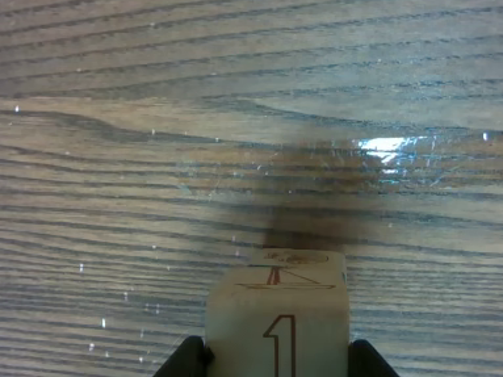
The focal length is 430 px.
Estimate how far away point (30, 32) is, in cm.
15.8
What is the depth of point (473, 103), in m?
0.14
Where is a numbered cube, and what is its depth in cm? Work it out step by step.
Location: (277, 304)
Edge pixels: (206, 336), (346, 341)
Size in the image = sqrt((346 - 206)**2 + (341 - 336)**2) = 140 px
Actual size ~ 2.9 cm
Depth = focal length * actual size / size in the image = 430 * 2.9 / 140 = 8.9 cm
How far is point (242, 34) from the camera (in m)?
0.15
